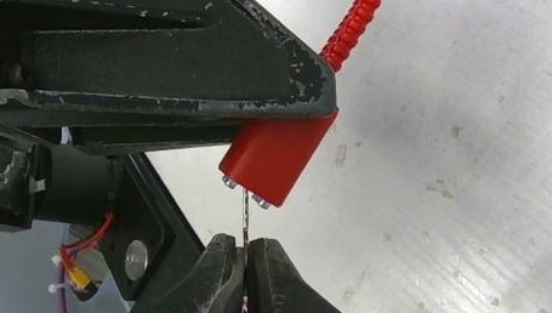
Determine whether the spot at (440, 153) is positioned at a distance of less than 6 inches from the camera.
No.

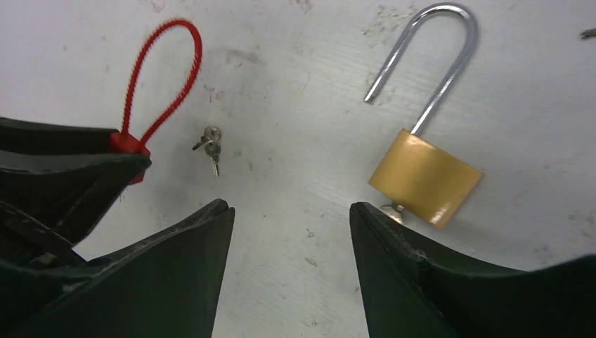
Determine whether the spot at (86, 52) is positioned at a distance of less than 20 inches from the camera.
Yes.

